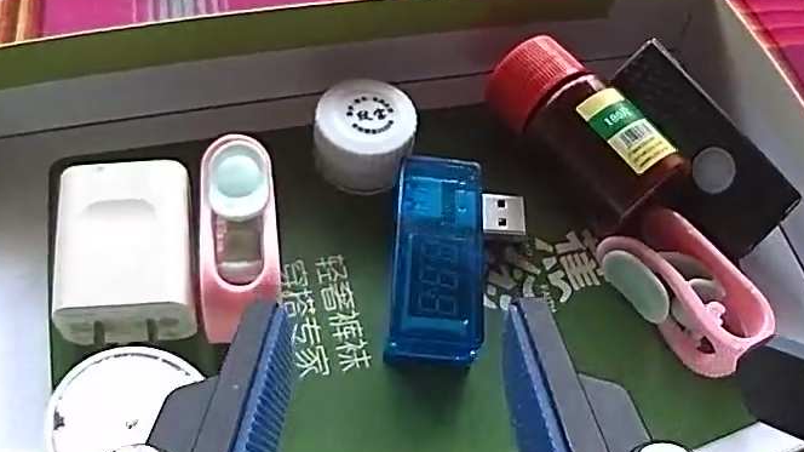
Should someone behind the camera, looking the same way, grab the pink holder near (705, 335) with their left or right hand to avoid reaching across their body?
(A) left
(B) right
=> B
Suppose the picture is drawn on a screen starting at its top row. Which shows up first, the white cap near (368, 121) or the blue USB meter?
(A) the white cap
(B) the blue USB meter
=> A
